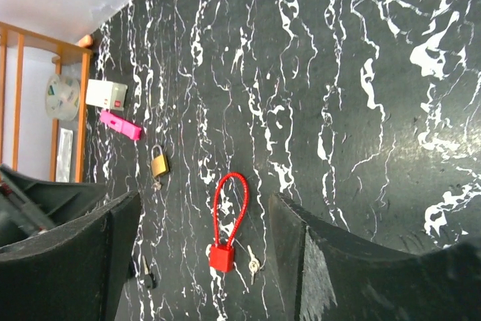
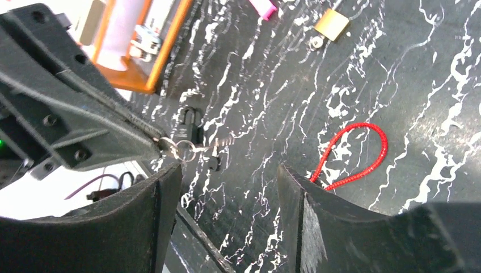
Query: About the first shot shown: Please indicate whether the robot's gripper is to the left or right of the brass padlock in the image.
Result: Right.
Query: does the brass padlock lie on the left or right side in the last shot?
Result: Right.
